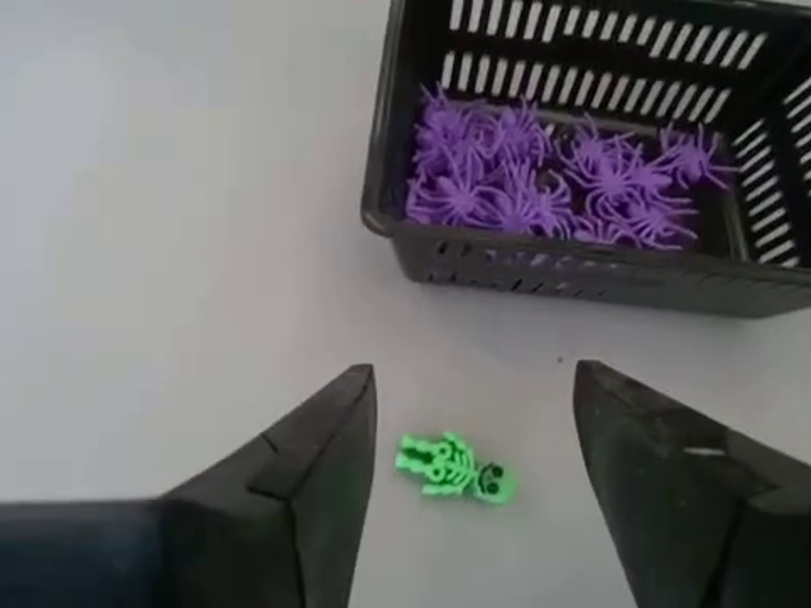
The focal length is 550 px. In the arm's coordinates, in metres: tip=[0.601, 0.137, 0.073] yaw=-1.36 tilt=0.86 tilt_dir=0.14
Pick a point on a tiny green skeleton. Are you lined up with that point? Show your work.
Tiny green skeleton: at (453, 470)
Spot straight below the gripper: (439, 465)
Error right in the image ~ 0.005 m
Error up in the image ~ -0.001 m
Image right, in the arm's axes = (cos(yaw), sin(yaw)) = (cos(-1.36), sin(-1.36)) = (0.209, -0.978)
Image up, in the arm's axes = (-sin(yaw), cos(yaw)) = (0.978, 0.209)
Move = error right * image right + error up * image up = 0.005 * (0.209, -0.978) + (-0.001) * (0.978, 0.209) = (0.000, -0.005) m
Goal = tip + move = (0.601, 0.137) + (0.000, -0.005) = (0.601, 0.132) m
Length of the move = sqrt(0.000**2 + (-0.005)**2) = 0.005 m
Lined up (within 0.02 m)? 0.005 < 0.02, so yes
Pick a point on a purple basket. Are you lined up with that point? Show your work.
Purple basket: at (646, 161)
Spot straight below the gripper: (439, 465)
Error right in the image ~ 0.085 m
Error up in the image ~ 0.119 m
Image right, in the arm's axes = (cos(yaw), sin(yaw)) = (cos(-1.36), sin(-1.36)) = (0.209, -0.978)
Image up, in the arm's axes = (-sin(yaw), cos(yaw)) = (0.978, 0.209)
Move = error right * image right + error up * image up = 0.085 * (0.209, -0.978) + 0.119 * (0.978, 0.209) = (0.134, -0.058) m
Goal = tip + move = (0.601, 0.137) + (0.134, -0.058) = (0.735, 0.079) m
Length of the move = sqrt(0.134**2 + (-0.058)**2) = 0.146 m
Lined up (within 0.02 m)? 0.146 >= 0.02, so no
